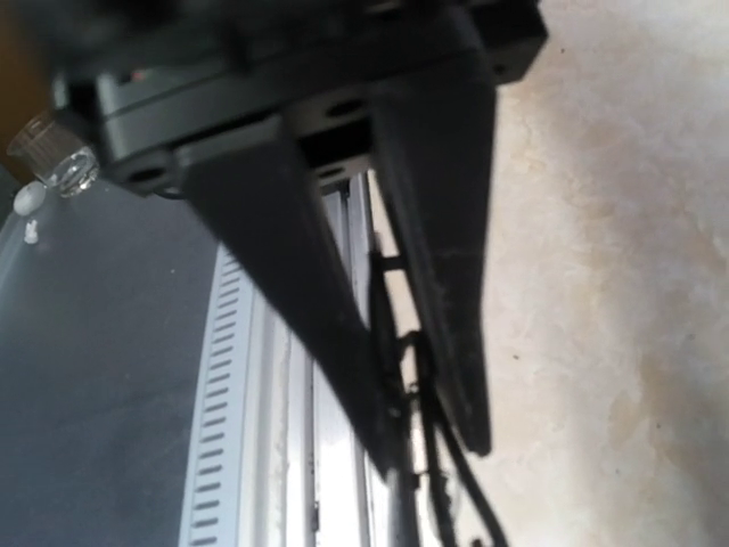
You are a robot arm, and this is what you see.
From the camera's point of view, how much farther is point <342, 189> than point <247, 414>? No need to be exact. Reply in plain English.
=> I'd say 10 centimeters.
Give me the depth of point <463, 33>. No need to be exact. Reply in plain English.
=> Maybe 9 centimeters.
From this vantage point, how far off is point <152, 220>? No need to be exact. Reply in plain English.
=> The depth is 55 centimeters.
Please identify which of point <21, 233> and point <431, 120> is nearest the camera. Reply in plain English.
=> Should be point <431, 120>.
